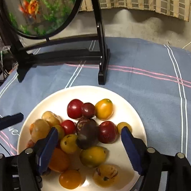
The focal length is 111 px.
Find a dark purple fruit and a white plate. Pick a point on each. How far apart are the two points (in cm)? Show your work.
Dark purple fruit: at (87, 135), depth: about 16.5 cm
White plate: at (55, 99), depth: about 25.5 cm
Gap across the image: about 9.5 cm
Depth gap = 25.5 - 16.5 = 9.0 cm
Straight-line distance = sqrt(gap across the image^2 + depth gap^2) = sqrt(9.5^2 + 9.0^2) = 13.1 cm
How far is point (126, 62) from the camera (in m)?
0.309
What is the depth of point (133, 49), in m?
0.337
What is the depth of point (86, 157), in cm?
15.9
